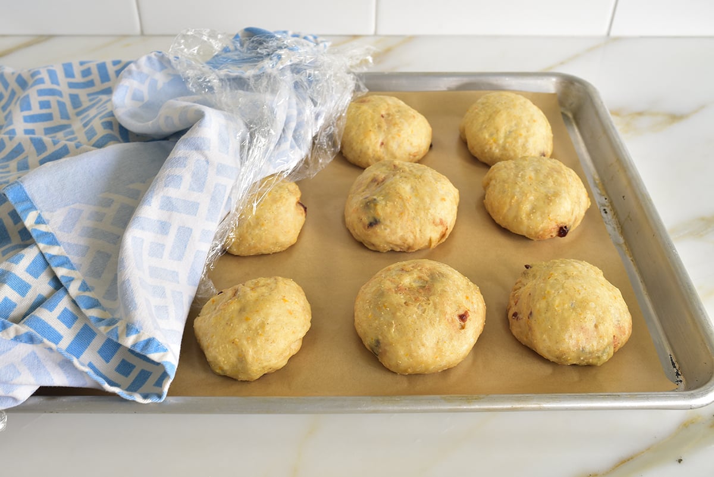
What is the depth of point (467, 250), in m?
0.637
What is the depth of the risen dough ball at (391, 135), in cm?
71.8
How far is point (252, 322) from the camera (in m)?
0.579
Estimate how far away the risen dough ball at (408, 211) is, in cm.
65.3
